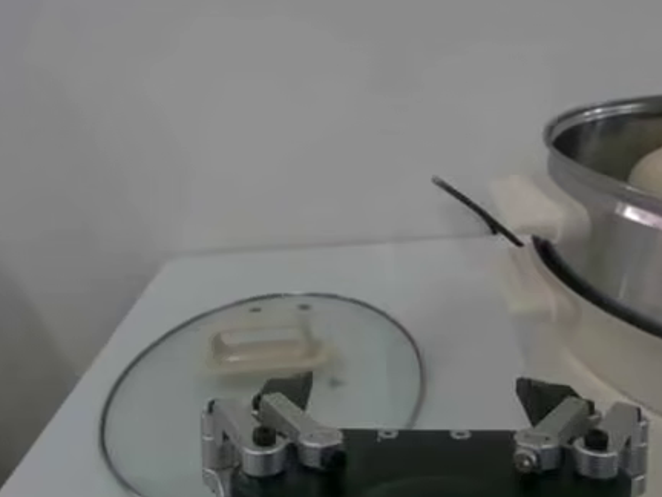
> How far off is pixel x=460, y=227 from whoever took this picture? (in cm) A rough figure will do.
65 cm
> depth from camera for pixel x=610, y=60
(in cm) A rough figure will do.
54 cm
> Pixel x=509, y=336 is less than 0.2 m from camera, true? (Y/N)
N
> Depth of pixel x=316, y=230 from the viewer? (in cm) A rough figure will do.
67 cm
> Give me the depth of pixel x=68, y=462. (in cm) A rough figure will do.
40 cm
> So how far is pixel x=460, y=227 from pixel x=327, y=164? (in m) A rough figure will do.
0.19 m
